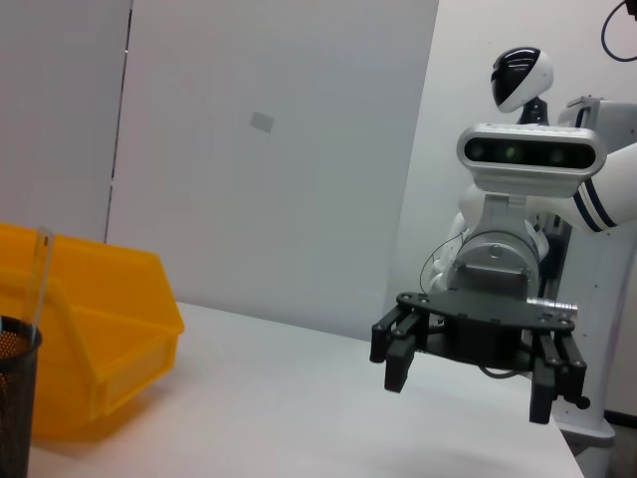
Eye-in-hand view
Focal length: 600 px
| Euclidean point (342, 267)–point (237, 87) (cm) | 27.7 |
| point (419, 162) z distance from camera (cm) | 248.5 |
| sensor-to-point (485, 340) distance (cm) | 36.6 |
| estimated depth of point (237, 87) (cm) | 80.3 |
